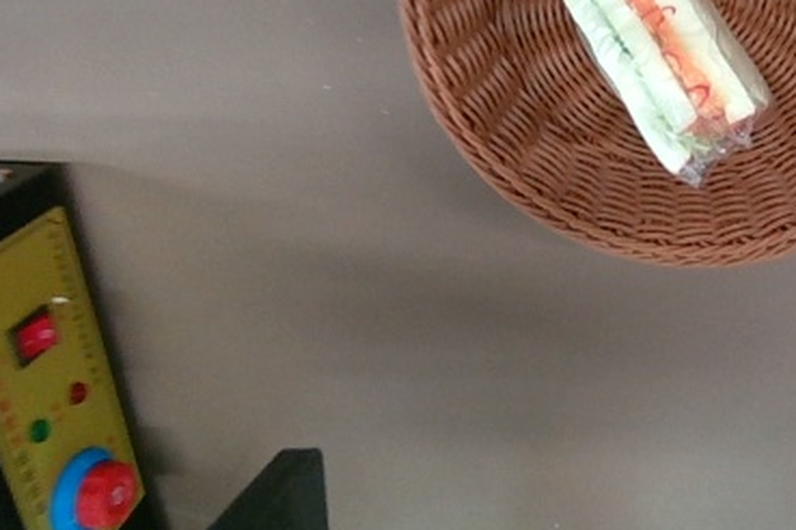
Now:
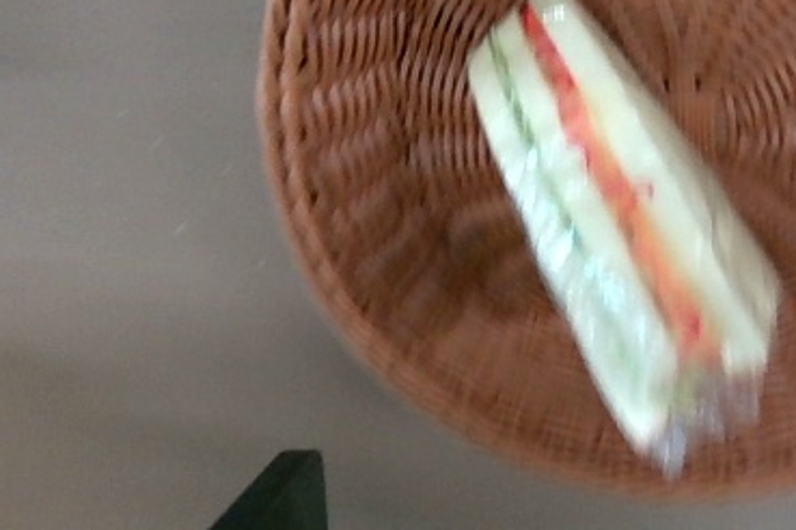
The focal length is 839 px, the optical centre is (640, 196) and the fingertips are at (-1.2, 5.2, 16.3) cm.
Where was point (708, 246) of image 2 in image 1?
[713, 44]
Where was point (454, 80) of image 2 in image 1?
out of view
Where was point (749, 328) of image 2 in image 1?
[744, 96]
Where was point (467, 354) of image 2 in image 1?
[544, 163]
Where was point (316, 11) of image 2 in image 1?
out of view
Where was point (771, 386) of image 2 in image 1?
[768, 183]
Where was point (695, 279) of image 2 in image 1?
[705, 63]
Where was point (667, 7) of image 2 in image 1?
out of view
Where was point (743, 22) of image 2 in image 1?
out of view
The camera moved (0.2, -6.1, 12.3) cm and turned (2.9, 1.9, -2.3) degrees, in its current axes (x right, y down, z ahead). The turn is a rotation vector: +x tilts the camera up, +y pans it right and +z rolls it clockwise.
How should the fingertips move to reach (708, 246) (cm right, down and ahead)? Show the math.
In image 1: (713, 44)
Lens distortion: small
With the camera's turn undone = (713, 44) rotated by (-2.9, -1.9, 2.3) degrees = (690, 90)
Shift in y = 90 − 246 = -156 px
Pixels from centre = 90 − 196 = -106 px
Depth = (focal length × move down − pixels from centre × move ahead) ÷ shift = (839 × (-6.1) − (-106) × 12.3) ÷ (-156) = (-5117.9 − (-1303.8)) ÷ (-156) = -3814.1 ÷ (-156) = 24.4 cm
Right of the camera = (x − centre x) × depth ÷ focal length = (708 − 640) × 24.4 ÷ 839 = 2.0 cm
Down from the camera = (y − centre y) × depth ÷ focal length = (246 − 196) × 24.4 ÷ 839 = 1.5 cm
Offset = (right, down, depth) − fingertips = (2.0, 1.5, 24.4) − (-1.2, 5.2, 16.3) = (3.2, -3.7, 8.1) cm
Between the fingers? no
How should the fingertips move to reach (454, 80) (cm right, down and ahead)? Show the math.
In image 1: out of view, so can't triangulate
Depth ≈ 31.5 cm
Right of the camera = (x − centre x) × depth ÷ focal length = (454 − 640) × 31.5 ÷ 839 = -7.0 cm
Down from the camera = (y − centre y) × depth ÷ focal length = (80 − 196) × 31.5 ÷ 839 = -4.4 cm
Offset = (right, down, depth) − fingertips = (-7.0, -4.4, 31.5) − (-1.2, 5.2, 16.3) = (-5.8, -9.6, 15.2) cm
Between the fingers? no
